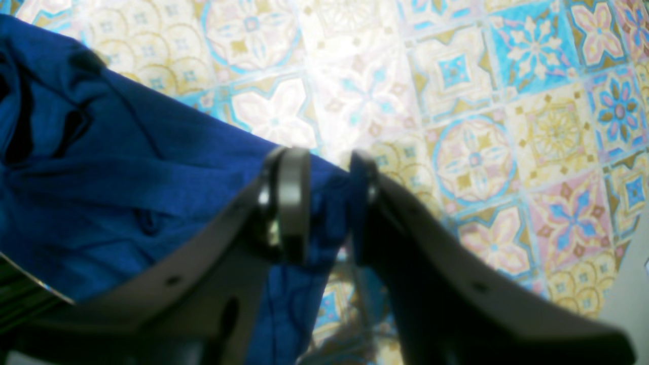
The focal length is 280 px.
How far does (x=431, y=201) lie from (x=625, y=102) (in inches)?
9.43

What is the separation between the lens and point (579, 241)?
28.2cm

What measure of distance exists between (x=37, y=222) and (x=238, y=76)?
0.198 meters

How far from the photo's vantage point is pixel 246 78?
244 mm

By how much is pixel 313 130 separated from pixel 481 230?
18.8cm

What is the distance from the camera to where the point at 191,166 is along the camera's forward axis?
0.763 ft

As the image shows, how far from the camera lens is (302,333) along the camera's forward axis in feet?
0.775

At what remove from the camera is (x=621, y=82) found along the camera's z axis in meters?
0.286

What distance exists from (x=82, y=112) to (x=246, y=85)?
124 millimetres

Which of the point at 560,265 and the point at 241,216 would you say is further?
the point at 560,265

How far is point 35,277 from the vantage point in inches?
8.90

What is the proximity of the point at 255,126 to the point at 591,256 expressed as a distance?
36.3 centimetres

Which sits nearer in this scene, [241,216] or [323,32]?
[241,216]

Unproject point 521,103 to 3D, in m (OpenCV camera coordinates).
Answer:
(0.195, -0.078, 0.272)

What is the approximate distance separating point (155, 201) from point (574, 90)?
1.337 feet

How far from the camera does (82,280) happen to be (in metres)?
0.227

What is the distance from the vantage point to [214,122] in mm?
238

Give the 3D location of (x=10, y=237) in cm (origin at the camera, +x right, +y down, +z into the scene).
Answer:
(-25.1, 4.4, 21.8)

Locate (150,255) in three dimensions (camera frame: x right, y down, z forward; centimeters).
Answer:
(-13.6, 5.7, 21.7)

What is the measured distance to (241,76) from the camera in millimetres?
244

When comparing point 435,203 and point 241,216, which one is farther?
point 435,203
